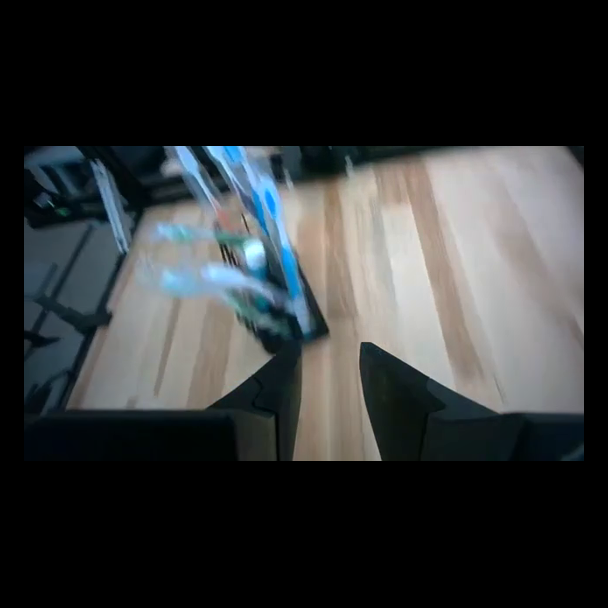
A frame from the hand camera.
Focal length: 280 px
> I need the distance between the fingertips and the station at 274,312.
That's about 19.5cm.
